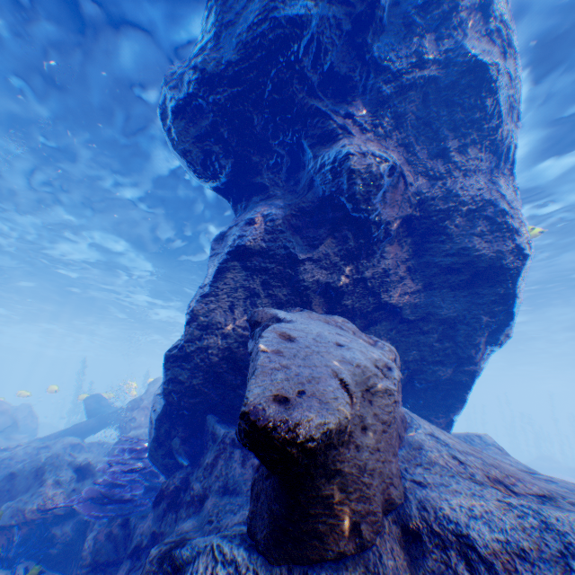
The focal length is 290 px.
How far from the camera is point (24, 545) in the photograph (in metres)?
5.68

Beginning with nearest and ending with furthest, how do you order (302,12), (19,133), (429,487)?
(429,487), (302,12), (19,133)

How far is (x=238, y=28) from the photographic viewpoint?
448 cm

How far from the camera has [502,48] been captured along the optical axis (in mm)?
5258

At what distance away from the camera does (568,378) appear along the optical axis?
177 feet

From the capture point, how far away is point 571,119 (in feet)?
28.9

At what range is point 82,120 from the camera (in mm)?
9805

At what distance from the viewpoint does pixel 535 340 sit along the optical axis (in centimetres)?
3131

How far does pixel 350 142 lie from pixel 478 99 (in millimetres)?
2571

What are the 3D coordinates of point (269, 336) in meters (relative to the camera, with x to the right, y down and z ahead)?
(-0.16, 0.44, 2.59)

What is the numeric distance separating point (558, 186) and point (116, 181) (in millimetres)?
18090

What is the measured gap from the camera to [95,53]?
25.9 ft

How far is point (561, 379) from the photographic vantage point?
55312mm

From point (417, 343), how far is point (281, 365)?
460 cm

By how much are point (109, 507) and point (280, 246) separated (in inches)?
232

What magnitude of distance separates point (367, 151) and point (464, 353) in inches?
171

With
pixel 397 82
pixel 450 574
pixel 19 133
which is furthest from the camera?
pixel 19 133

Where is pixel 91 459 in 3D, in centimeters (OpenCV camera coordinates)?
(-496, 435, 727)

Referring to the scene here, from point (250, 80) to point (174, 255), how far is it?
15103 mm

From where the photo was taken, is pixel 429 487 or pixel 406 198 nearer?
pixel 429 487

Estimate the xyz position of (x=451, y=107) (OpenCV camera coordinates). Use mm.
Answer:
(2932, -3221, 5141)

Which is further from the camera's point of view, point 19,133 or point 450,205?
point 19,133

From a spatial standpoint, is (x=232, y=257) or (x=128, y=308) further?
(x=128, y=308)
